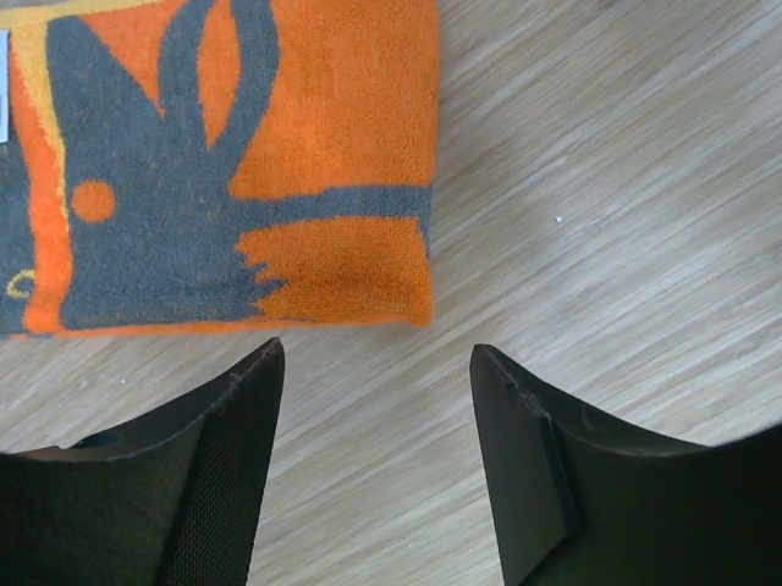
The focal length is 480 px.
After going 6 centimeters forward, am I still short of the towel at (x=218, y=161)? yes
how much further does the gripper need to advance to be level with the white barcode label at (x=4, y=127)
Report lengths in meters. 0.094
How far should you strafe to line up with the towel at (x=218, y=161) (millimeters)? left 64
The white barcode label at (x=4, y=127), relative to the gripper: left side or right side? left
